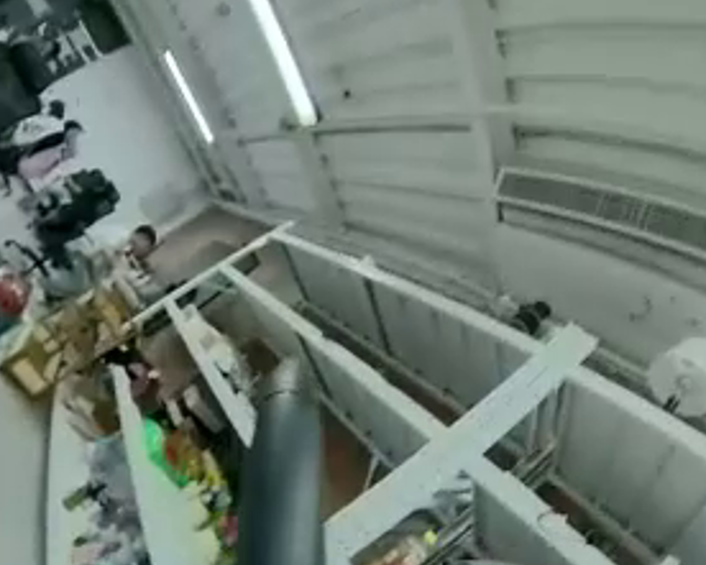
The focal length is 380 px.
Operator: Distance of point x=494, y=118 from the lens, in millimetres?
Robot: 1993
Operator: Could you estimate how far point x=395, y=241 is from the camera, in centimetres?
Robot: 362.9
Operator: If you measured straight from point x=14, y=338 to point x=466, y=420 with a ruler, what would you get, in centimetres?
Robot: 261.8
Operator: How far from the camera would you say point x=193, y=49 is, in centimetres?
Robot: 468.2
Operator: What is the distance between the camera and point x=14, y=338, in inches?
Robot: 74.8
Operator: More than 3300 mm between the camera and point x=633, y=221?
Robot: no
